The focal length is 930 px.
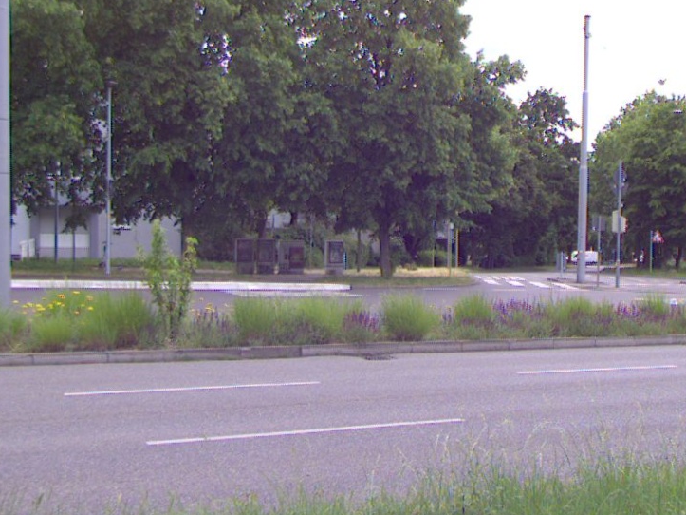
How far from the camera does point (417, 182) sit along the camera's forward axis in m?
36.6

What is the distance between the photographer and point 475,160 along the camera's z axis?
3750cm

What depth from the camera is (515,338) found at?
54.7 feet

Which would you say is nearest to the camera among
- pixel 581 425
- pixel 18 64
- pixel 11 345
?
pixel 581 425

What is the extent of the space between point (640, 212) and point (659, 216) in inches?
50.5

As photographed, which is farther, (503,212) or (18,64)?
(503,212)

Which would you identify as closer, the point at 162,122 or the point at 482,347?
the point at 482,347

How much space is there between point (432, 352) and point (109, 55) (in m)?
21.5

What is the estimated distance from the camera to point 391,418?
841cm

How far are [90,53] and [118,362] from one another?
22.0m

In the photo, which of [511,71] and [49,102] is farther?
[511,71]

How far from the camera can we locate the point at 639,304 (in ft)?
62.8

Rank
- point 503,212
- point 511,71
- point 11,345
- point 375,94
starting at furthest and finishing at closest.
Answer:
point 503,212, point 511,71, point 375,94, point 11,345

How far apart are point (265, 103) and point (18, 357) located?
2060cm

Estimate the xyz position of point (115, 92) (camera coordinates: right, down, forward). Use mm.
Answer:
(-7601, -5297, 31765)

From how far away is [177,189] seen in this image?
33851 mm

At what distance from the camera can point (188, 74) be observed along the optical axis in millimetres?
34107

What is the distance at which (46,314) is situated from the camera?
1346cm

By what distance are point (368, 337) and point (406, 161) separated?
19.5 meters

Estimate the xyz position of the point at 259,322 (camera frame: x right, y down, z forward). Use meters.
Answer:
(-1.32, 1.00, 15.15)

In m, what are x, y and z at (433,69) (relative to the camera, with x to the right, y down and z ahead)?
(3.14, -6.23, 32.21)

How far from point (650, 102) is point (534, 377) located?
184ft

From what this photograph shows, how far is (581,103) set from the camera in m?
41.5
